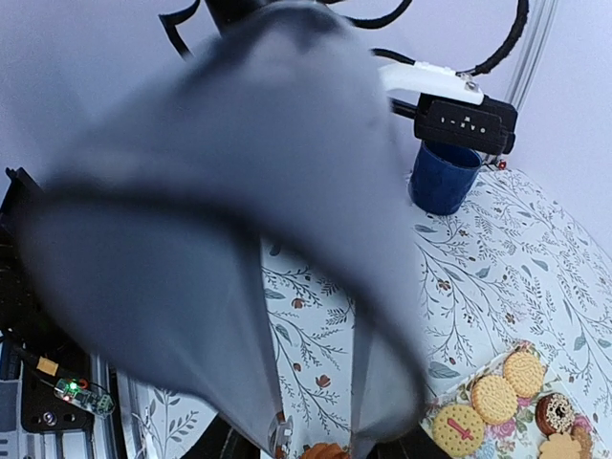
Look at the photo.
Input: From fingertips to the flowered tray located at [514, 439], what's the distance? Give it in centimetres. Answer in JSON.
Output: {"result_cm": 25.3}
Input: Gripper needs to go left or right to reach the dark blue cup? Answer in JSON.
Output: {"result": "right"}
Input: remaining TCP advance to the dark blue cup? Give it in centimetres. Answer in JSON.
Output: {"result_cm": 31.2}
